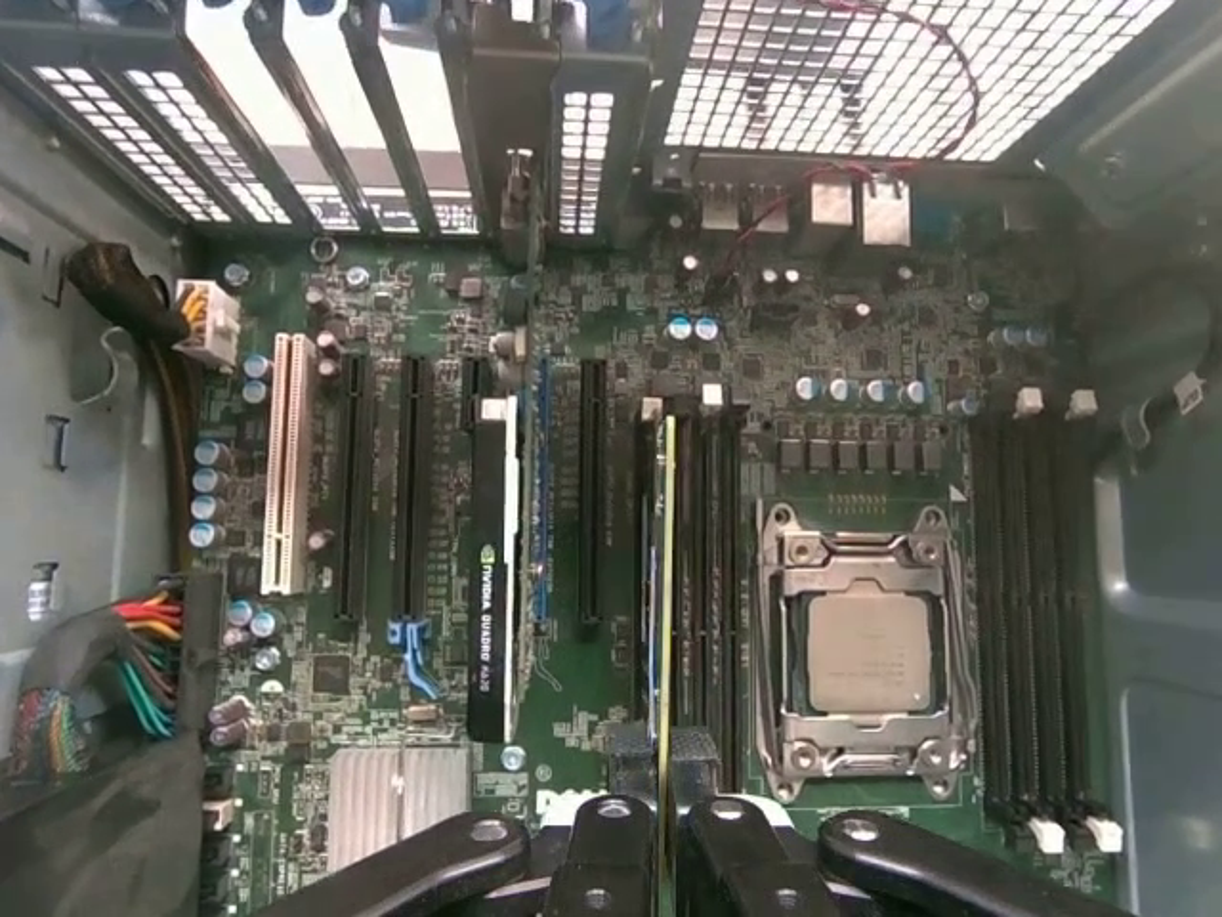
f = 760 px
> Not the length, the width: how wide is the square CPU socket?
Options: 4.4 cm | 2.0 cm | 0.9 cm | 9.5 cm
4.4 cm
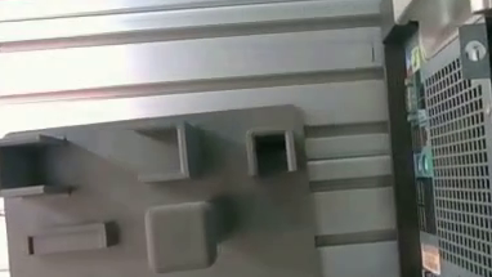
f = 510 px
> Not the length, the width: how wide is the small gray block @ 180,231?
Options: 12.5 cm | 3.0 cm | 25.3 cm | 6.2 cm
3.0 cm
